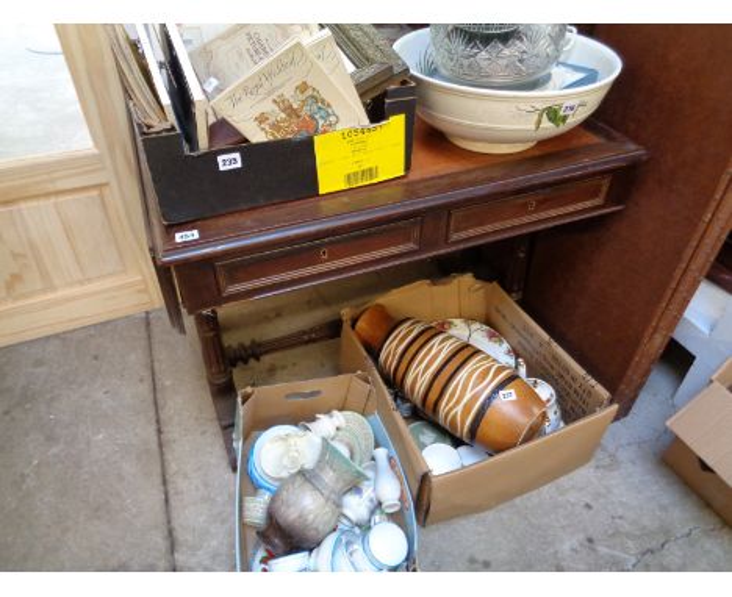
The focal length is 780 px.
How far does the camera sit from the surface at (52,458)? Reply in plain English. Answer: Estimated at 179cm.
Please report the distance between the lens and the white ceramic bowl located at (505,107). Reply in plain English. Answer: The depth is 135cm.
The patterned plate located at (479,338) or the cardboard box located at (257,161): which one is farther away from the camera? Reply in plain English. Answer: The patterned plate is farther.
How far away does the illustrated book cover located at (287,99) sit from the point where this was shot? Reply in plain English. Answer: Somewhere near 126cm.
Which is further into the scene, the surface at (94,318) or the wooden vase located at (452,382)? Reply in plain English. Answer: The surface at (94,318) is deeper.
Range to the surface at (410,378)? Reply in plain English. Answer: 172cm, roughly.
